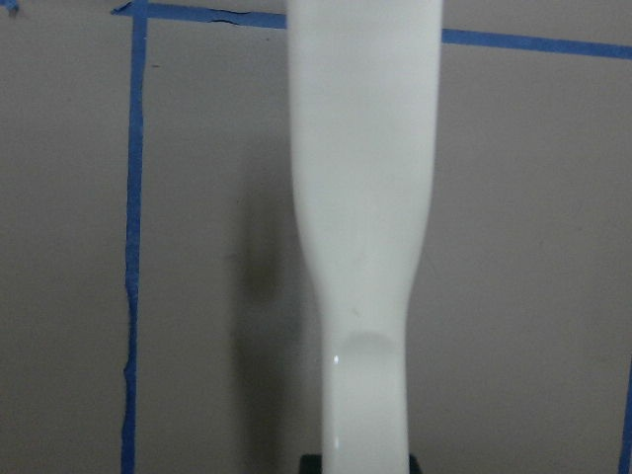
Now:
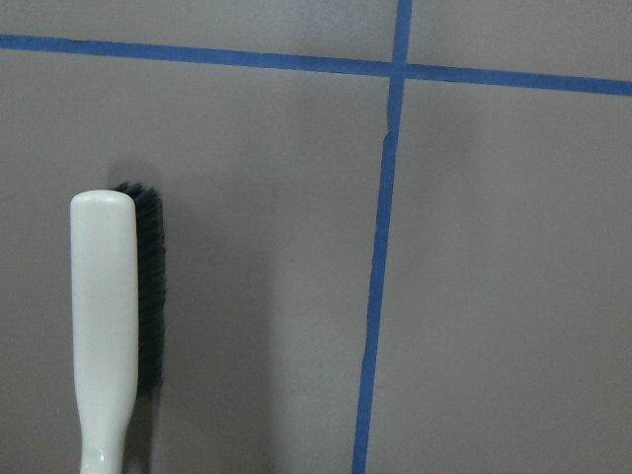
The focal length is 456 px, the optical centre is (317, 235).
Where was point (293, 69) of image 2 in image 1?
[588, 56]
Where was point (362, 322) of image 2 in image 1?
out of view
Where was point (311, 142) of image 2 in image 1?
[601, 122]
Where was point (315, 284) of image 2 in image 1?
[601, 250]
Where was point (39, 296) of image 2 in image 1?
hidden
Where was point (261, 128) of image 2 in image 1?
[559, 110]
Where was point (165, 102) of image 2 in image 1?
[475, 85]
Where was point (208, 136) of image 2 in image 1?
[513, 117]
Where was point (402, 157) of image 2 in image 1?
out of view
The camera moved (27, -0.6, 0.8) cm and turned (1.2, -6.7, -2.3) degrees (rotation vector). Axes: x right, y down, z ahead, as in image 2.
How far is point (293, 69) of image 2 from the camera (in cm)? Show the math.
Match in image 1: (588, 56)
Lens distortion: small
Without the rotation = (588, 56) rotated by (-1.2, 6.7, 2.3) degrees = (671, 66)
Shift in x = 671 - 293 = 378 px
Pixels from centre = 671 - 317 = 354 px
Depth = (focal length * move right - pixels from centre * move ahead) / shift = (456 * 27 - 354 * 0.8) / 378 = (12312 - 283.2) / 378 = 12028.8 / 378 = 31.8 cm
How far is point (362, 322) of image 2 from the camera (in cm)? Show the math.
Match in image 1: out of view, so can't triangulate
Depth by eye ≈ 32.9 cm
